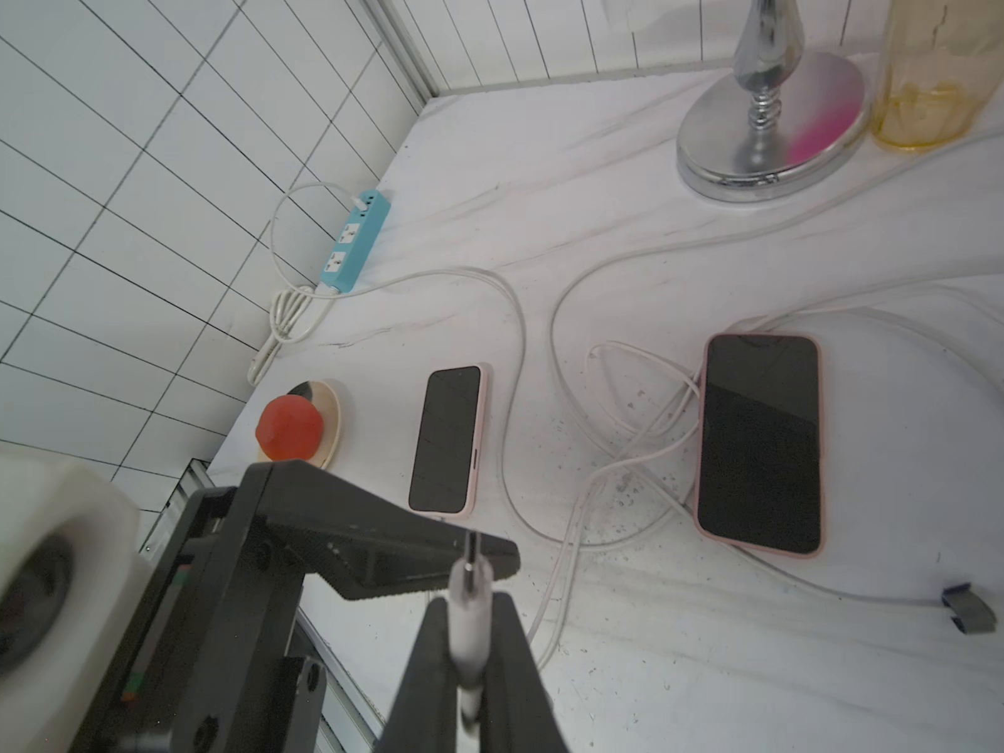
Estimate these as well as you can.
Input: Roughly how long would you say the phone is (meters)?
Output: It's 0.148 m long.
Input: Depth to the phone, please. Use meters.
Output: It's about 0.300 m away.
